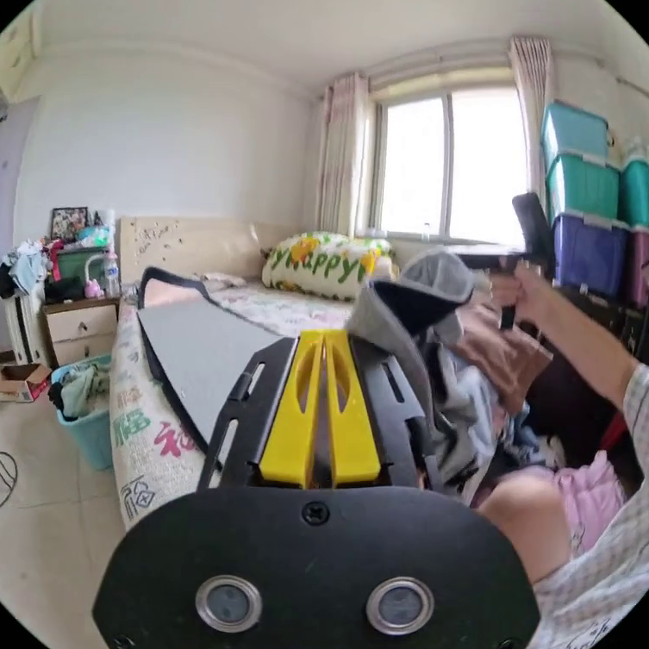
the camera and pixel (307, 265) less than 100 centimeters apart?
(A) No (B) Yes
A

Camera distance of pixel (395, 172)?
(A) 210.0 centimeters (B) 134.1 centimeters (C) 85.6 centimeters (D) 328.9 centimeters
A

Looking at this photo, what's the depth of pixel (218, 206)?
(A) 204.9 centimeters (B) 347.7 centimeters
A

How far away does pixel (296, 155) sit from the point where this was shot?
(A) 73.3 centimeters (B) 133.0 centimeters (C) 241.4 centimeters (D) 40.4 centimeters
C

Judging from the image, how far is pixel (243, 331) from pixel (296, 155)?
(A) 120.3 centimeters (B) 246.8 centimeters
B

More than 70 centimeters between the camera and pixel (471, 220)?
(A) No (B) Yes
B

